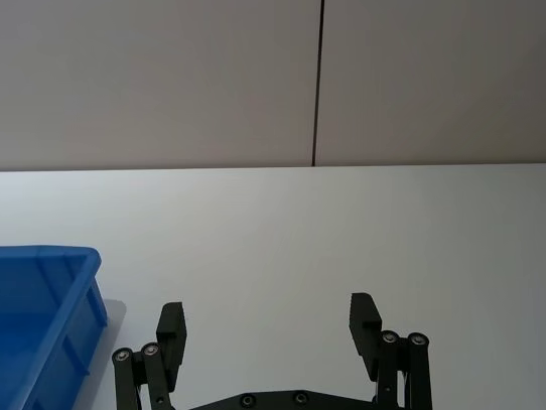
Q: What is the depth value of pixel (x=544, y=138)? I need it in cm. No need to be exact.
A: 54 cm
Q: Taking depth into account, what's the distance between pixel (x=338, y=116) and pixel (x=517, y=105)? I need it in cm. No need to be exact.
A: 23 cm
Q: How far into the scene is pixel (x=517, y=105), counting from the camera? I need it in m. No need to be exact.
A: 0.52 m
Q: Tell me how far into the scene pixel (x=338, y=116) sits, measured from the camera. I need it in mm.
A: 526 mm
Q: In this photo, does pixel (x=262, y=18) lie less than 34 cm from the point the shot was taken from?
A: nope
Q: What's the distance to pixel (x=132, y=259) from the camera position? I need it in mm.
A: 410 mm
